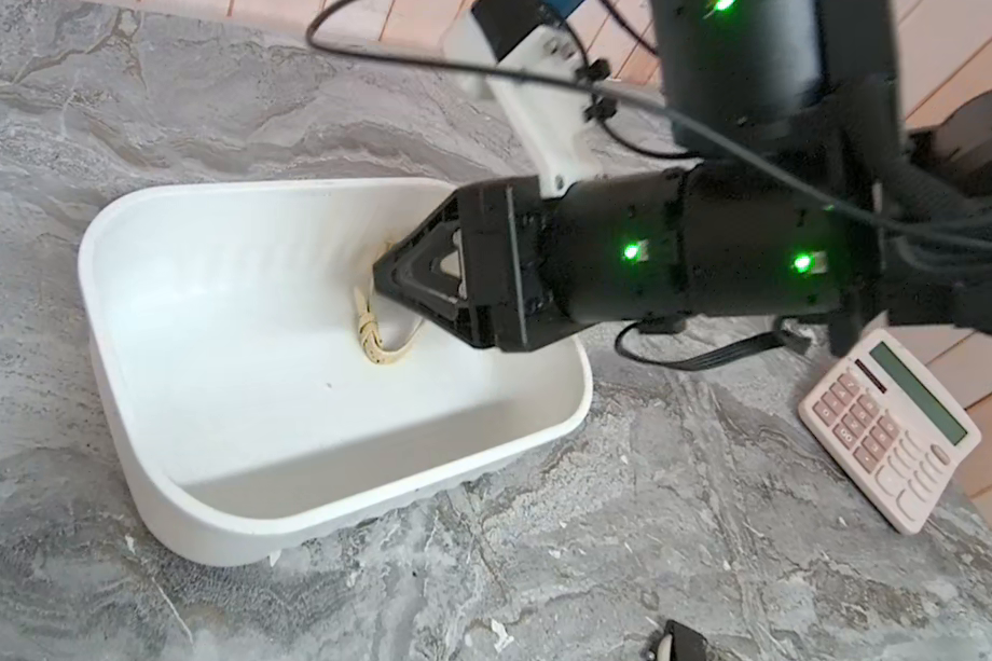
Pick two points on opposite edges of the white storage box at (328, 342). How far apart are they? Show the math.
Actual size ≈ 16.2 cm
Endpoints: (270, 182), (389, 509)
Size in the image = √((389 − 270)² + (509 − 182)²) = 348 px
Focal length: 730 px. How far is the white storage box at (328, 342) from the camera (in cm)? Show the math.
Depth = focal length × actual size / size in the image = 730 × 16.2 / 348 = 34.0 cm
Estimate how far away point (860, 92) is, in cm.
20.7
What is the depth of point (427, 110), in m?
0.58
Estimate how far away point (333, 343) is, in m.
0.40
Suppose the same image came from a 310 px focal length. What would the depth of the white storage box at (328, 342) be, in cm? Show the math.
Depth = focal length × actual size / size in the image = 310 × 16.2 / 348 = 14.4 cm
